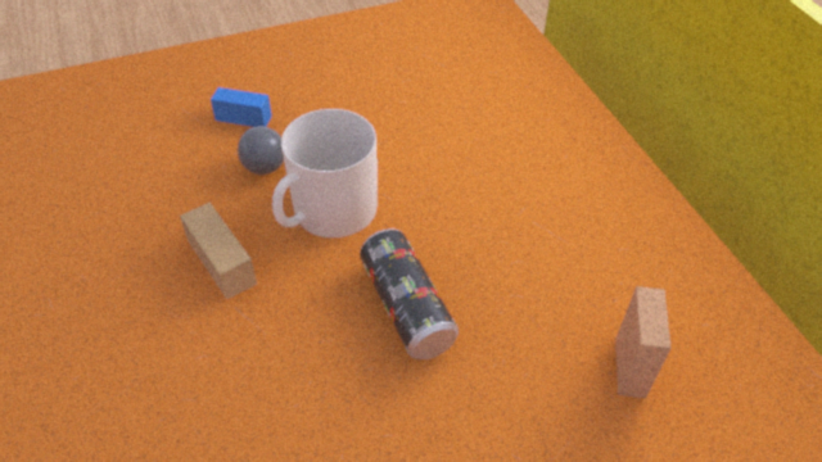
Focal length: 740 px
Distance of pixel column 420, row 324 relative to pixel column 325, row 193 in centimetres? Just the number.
17.8
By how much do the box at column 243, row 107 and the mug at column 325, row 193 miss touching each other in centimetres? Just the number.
11.9
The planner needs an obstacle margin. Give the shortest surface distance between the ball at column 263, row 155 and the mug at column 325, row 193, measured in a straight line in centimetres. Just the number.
3.3
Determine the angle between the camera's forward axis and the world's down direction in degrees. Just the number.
41
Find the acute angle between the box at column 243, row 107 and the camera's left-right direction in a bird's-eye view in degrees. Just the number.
13
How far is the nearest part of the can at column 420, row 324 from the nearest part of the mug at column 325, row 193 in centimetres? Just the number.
4.7
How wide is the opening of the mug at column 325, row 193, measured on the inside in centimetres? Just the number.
9.6
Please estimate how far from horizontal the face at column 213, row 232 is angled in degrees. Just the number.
0
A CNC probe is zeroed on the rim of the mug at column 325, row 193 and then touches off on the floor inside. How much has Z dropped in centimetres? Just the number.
10.1
